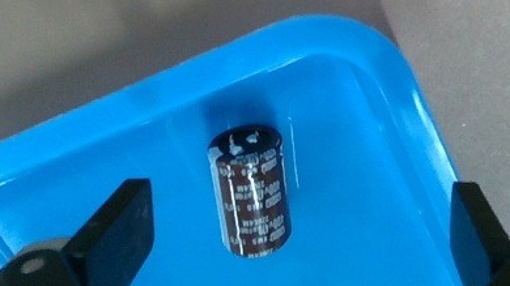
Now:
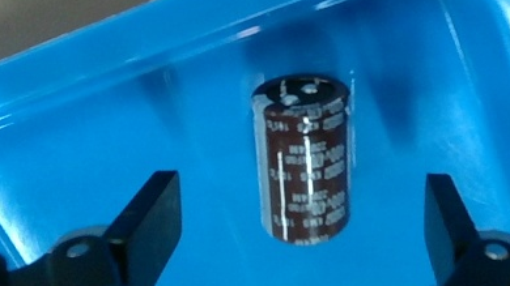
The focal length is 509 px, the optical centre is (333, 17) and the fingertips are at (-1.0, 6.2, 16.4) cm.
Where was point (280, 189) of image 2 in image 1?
[234, 217]
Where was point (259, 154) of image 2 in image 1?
[216, 193]
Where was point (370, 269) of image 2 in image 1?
[314, 271]
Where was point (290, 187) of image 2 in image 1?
[241, 215]
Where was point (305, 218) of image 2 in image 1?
[253, 238]
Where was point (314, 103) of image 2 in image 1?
[253, 153]
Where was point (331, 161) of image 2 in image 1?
[269, 194]
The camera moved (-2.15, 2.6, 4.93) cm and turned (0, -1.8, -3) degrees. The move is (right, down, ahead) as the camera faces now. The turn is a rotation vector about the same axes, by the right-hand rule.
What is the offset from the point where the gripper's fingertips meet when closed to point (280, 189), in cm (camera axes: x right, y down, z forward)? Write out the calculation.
Match in image 1: (234, 217)
Lens distortion: small
With the camera's turn undone = (234, 217) rotated by (0, 1.8, 3) degrees = (240, 211)
Disparity in x = 240 - 280 = -40 px
Pixels from centre = 240 - 333 = -93 px
Depth = (focal length · move right - pixels from centre · move ahead) / disparity = (509 · (-2.15) - (-93) · 4.93) / (-40) = (-1094.35 - (-458.49)) / (-40) = -635.86 / (-40) = 15.9 cm
Right of the camera = (x - centre x) · depth / focal length = (280 - 333) · 15.9 / 509 = -1.7 cm
Down from the camera = (y - centre y) · depth / focal length = (189 - 17) · 15.9 / 509 = 5.4 cm
Offset = (right, down, depth) - fingertips = (-1.7, 5.4, 15.9) - (-1.0, 6.2, 16.4) = (-0.7, -0.8, -0.5) cm
Between the fingers? yes
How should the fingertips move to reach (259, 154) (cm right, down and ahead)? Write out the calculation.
Match in image 1: (216, 193)
Lens distortion: small
With the camera's turn undone = (216, 193) rotated by (0, 1.8, 3) degrees = (224, 186)
Disparity in x = 224 - 259 = -35 px
Pixels from centre = 224 - 333 = -109 px
Depth = (focal length · move right - pixels from centre · move ahead) / disparity = (509 · (-2.15) - (-109) · 4.93) / (-35) = (-1094.35 - (-537.37)) / (-35) = -556.98 / (-35) = 15.9 cm
Right of the camera = (x - centre x) · depth / focal length = (259 - 333) · 15.9 / 509 = -2.3 cm
Down from the camera = (y - centre y) · depth / focal length = (154 - 17) · 15.9 / 509 = 4.3 cm
Offset = (right, down, depth) - fingertips = (-2.3, 4.3, 15.9) - (-1.0, 6.2, 16.4) = (-1.3, -1.9, -0.5) cm
Between the fingers? no
